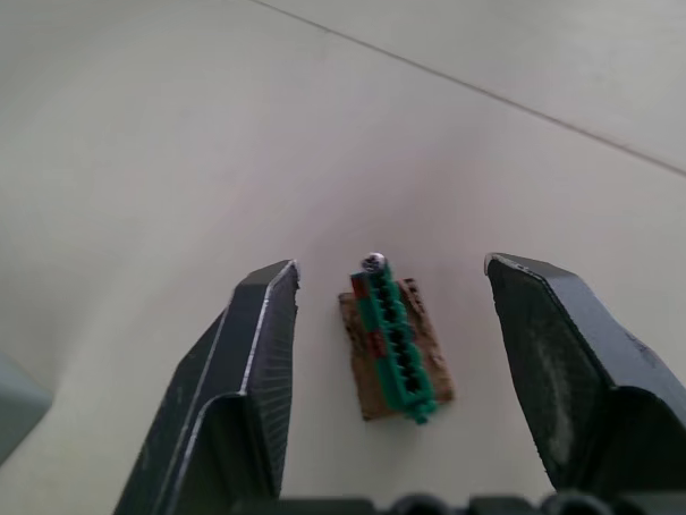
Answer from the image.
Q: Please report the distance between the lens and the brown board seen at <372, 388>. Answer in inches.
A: 4.8 inches
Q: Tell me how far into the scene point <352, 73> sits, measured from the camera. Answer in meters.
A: 0.196 meters
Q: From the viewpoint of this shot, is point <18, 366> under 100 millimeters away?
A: No
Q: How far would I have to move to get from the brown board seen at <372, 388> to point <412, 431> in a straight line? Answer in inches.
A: 0.6 inches
